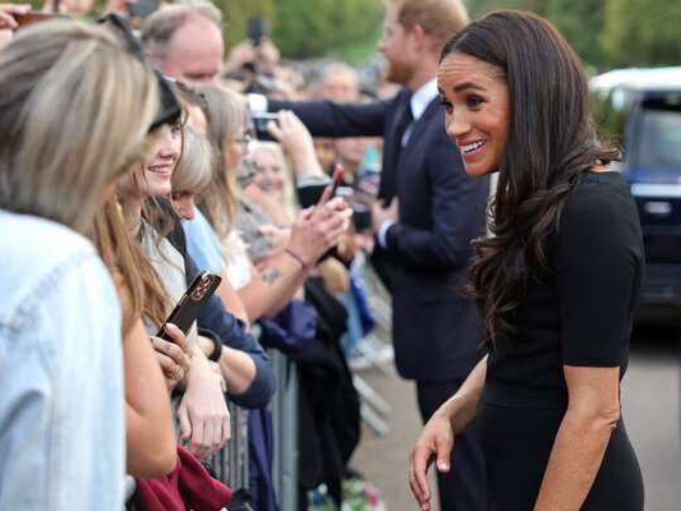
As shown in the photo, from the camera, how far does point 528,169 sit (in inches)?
110

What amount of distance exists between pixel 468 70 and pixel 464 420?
33.6 inches

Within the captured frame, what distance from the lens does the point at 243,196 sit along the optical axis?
5.51 m

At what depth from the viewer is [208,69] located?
5.22 m

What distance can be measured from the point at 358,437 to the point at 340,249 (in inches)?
45.4

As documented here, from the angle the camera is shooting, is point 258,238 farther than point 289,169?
No

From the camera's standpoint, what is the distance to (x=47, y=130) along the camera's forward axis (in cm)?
174

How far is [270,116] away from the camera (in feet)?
17.8

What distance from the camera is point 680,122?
443 inches

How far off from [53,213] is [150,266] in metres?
0.91

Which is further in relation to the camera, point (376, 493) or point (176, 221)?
point (376, 493)

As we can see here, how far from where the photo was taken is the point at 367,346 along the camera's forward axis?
11.3 metres

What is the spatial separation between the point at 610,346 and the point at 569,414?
16cm

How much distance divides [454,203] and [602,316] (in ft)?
8.13

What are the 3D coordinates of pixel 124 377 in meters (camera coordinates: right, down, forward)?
(-0.33, 0.19, 2.01)

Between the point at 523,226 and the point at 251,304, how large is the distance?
1918mm

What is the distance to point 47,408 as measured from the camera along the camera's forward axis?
1.69 m

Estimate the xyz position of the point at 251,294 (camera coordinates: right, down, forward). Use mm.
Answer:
(-311, 136, 4582)

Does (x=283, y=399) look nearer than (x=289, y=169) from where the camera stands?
Yes

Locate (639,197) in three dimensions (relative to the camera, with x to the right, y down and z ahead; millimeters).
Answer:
(2468, -480, 10871)

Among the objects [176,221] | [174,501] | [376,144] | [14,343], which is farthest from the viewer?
[376,144]

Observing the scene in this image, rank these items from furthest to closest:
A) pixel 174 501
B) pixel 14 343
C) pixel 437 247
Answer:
pixel 437 247 > pixel 174 501 > pixel 14 343

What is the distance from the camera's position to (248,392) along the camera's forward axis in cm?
363
